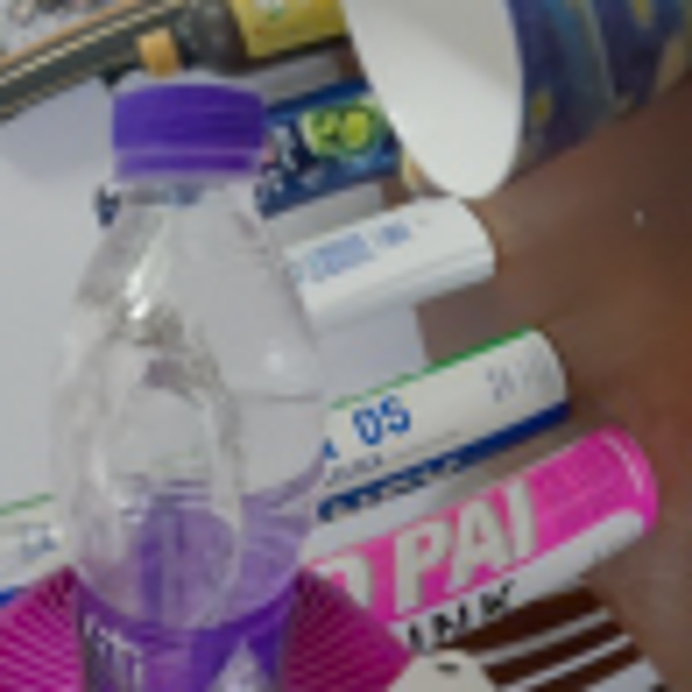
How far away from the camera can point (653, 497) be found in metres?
0.28

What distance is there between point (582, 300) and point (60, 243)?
0.46 m

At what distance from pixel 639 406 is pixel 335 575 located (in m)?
0.17

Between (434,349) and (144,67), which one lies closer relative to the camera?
(144,67)

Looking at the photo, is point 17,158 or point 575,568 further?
point 17,158

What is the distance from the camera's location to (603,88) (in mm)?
125

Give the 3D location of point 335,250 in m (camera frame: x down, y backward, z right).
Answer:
(-0.061, -0.399, -0.006)

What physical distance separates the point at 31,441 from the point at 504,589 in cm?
50.4

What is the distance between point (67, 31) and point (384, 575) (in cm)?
47.4

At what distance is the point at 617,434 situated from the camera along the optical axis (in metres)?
0.31

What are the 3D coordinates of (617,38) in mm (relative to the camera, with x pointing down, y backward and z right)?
(-67, -118, 67)

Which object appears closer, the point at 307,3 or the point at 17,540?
the point at 17,540

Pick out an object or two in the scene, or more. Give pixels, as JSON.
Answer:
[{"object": "clear plastic water bottle", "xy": [180, 427]}]

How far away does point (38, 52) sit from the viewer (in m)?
0.43

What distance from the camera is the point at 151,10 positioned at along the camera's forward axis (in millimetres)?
435

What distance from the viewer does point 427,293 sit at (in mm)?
398

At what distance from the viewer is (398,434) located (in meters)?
0.34

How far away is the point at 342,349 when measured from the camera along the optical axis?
621 millimetres
